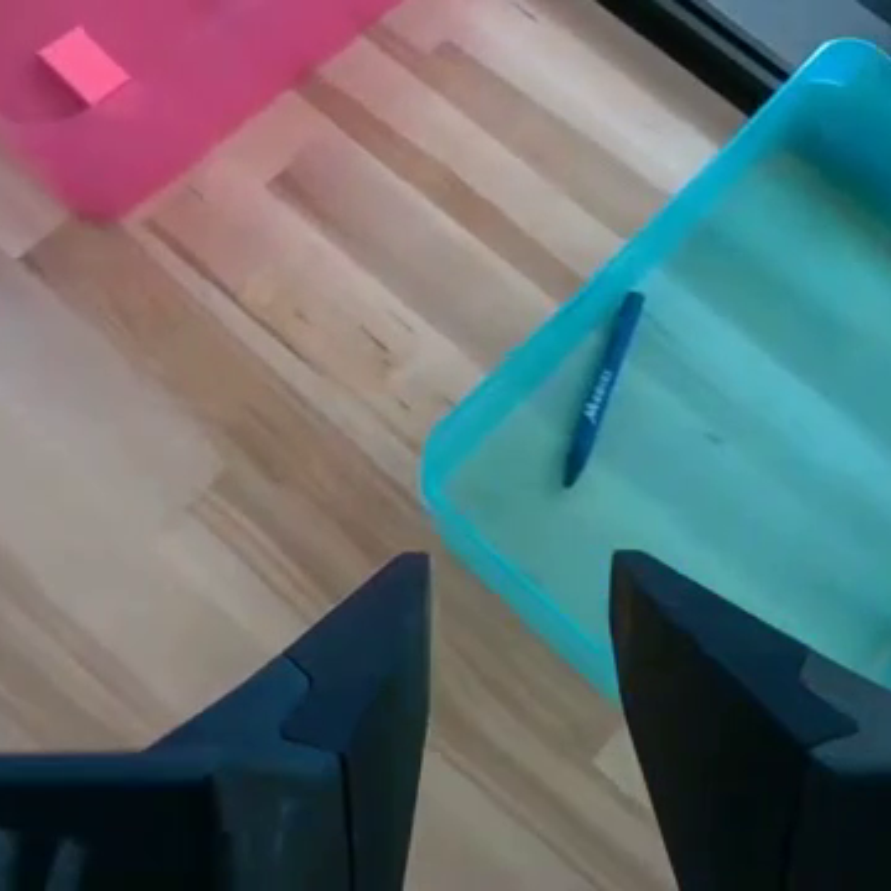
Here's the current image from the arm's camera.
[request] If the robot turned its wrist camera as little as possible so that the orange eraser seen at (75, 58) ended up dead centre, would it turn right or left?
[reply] left
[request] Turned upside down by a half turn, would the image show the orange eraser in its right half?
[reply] yes
